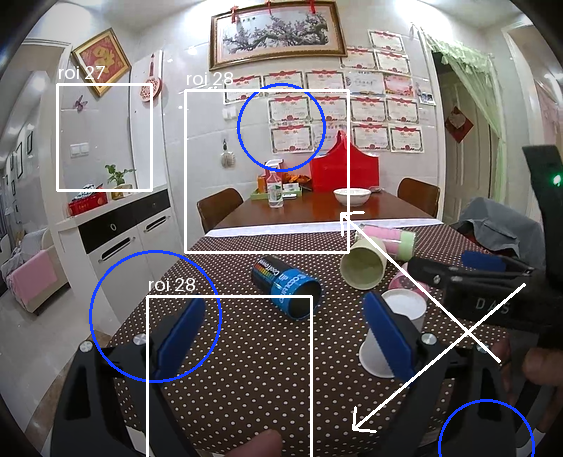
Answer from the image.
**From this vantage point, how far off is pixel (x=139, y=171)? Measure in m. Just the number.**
1.459

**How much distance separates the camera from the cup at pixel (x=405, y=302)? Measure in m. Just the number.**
0.190

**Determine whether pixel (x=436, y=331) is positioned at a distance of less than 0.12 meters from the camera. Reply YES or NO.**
NO

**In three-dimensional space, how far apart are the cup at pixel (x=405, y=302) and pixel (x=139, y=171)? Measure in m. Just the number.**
1.924

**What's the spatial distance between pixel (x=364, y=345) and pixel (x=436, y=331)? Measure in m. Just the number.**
0.121

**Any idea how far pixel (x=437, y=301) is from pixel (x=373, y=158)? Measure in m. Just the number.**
1.062

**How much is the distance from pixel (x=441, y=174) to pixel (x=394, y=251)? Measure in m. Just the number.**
1.424

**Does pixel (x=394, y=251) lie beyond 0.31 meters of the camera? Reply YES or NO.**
YES

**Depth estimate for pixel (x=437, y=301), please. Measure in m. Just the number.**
0.288

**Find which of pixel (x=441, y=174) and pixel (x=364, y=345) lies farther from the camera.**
pixel (x=441, y=174)

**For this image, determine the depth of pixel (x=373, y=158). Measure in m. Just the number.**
1.145

